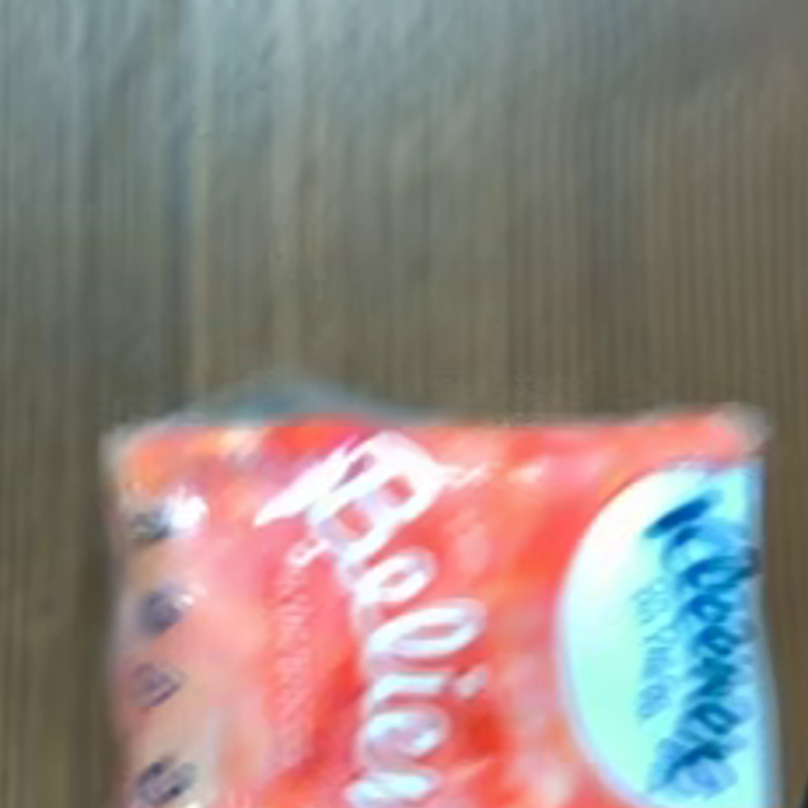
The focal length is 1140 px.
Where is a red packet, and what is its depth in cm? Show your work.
Location: (445, 694)
Edges: (113, 668), (767, 668)
Apparent span = 767 - 113 = 654 px
Real span: about 6.5 cm
Depth = focal length * real span / apparent span = 1140 * 6.5 / 654 = 11.3 cm
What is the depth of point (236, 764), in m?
0.110
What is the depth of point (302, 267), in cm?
15.0
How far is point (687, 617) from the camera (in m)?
0.113
